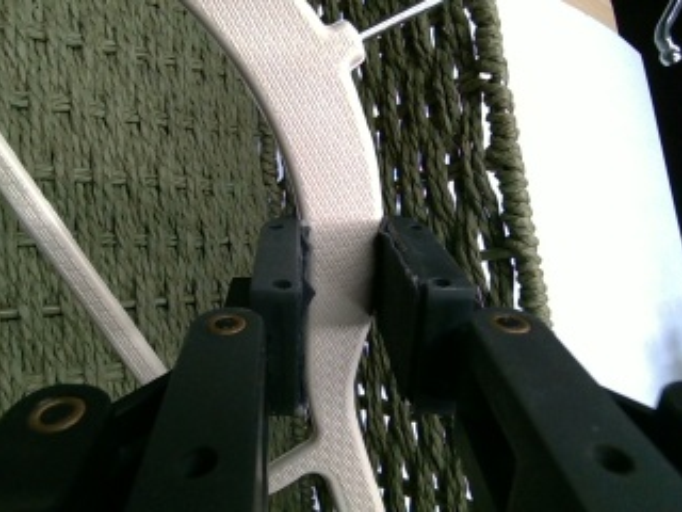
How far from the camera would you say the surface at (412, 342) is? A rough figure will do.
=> About 8 cm.
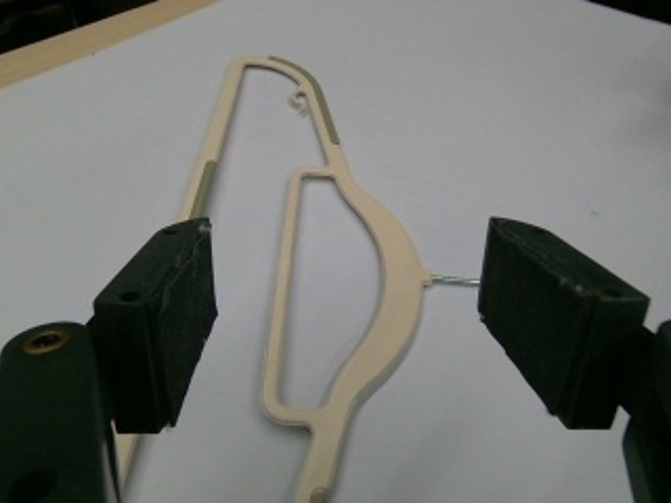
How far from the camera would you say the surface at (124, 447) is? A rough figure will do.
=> About 17 cm.
